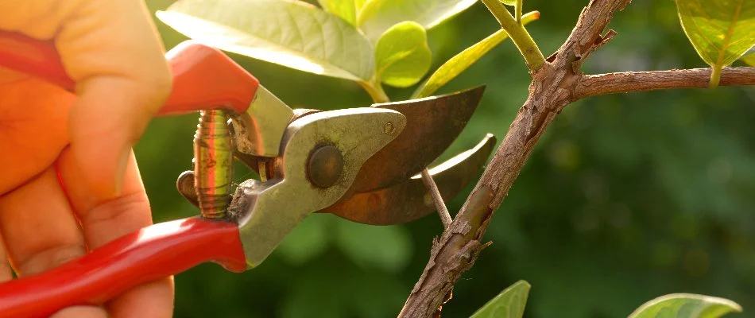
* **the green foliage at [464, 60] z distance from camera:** 0.42 meters
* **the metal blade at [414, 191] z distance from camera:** 0.43 meters
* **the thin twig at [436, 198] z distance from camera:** 0.42 meters
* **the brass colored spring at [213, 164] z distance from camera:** 0.38 meters
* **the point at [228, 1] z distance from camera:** 0.41 meters
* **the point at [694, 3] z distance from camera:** 0.38 meters
